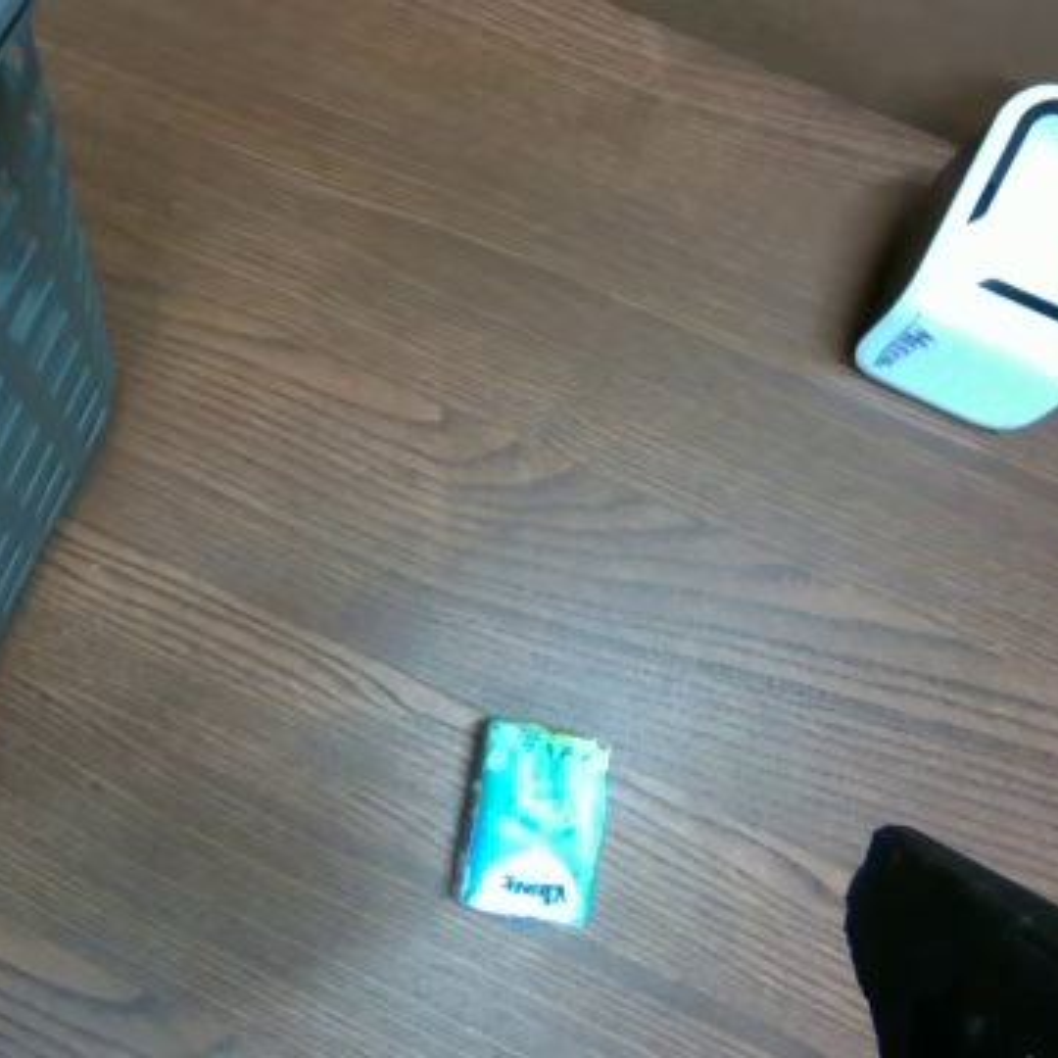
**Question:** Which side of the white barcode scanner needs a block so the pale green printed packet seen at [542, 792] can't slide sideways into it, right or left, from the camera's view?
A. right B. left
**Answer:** B. left

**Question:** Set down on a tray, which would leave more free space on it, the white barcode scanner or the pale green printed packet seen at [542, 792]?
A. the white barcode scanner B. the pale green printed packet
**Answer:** B. the pale green printed packet

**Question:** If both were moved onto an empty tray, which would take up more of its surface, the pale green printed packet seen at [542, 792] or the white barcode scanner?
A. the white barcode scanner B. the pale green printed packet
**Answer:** A. the white barcode scanner

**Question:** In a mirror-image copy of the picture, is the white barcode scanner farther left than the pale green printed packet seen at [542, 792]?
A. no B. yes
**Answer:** B. yes

